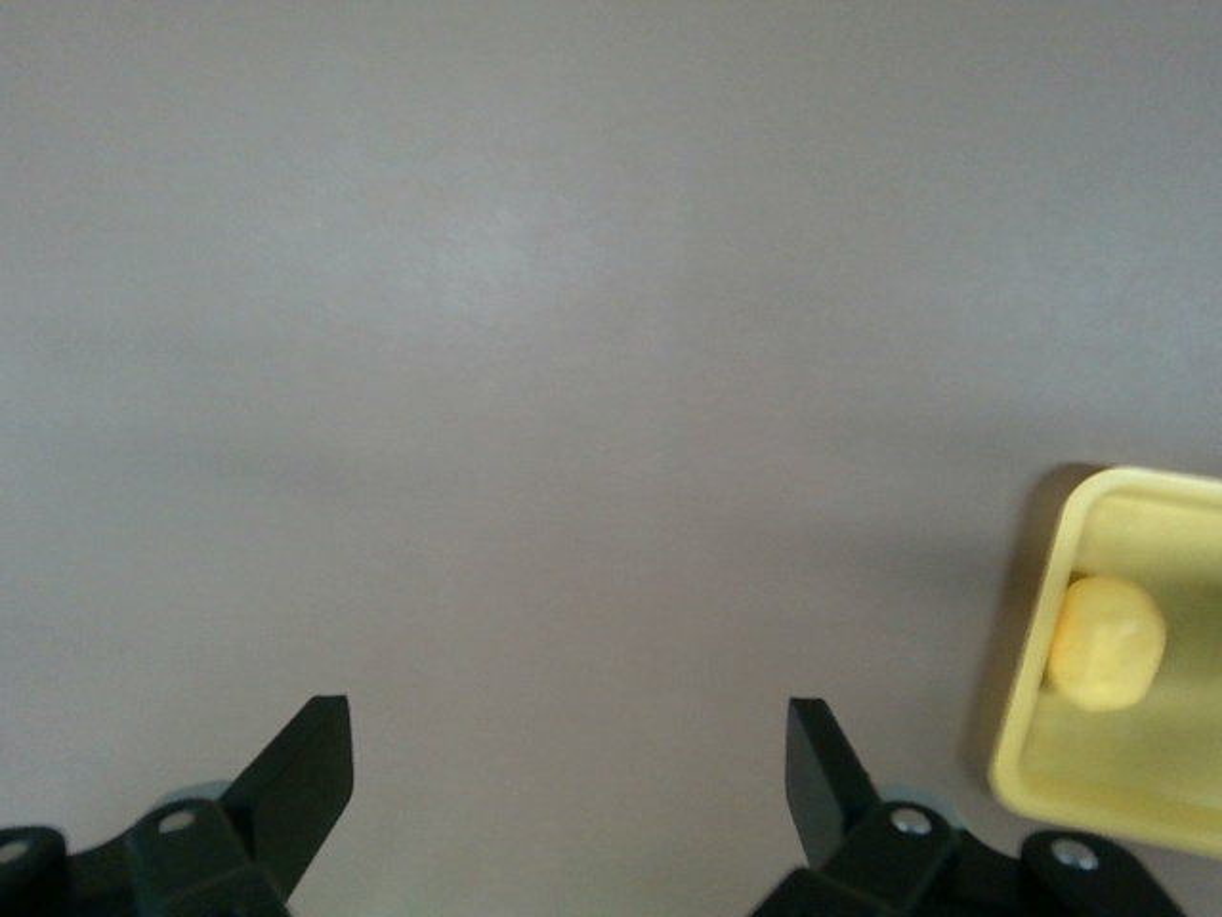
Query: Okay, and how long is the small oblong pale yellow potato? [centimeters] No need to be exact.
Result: approx. 9 centimeters
